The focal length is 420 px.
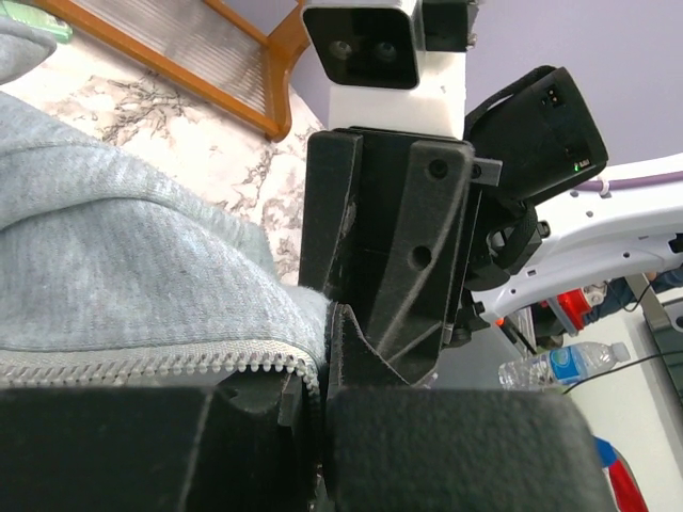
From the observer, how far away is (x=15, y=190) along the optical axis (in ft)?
0.307

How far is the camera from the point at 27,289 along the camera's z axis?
87 mm

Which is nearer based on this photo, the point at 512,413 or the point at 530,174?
the point at 512,413

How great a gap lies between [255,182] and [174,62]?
6.33 inches

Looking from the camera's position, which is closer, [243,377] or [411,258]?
[243,377]

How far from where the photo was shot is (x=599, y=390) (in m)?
2.328

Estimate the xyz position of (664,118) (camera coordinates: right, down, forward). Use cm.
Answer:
(46.2, -20.6, 59.8)

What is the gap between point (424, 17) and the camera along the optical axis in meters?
0.143

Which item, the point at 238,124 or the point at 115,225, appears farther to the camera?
the point at 238,124

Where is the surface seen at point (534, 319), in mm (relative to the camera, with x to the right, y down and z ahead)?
(673, 207, 1483)

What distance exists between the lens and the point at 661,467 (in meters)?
2.014

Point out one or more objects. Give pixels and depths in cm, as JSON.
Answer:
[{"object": "zipper", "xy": [161, 364], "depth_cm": 7.8}]

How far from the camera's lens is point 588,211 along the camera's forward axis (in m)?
0.314

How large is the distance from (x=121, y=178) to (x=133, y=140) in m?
0.340

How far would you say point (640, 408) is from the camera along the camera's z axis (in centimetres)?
218.0

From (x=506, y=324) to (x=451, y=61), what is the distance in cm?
90.3

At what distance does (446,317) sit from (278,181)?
1.277ft

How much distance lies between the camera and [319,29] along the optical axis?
0.152 meters
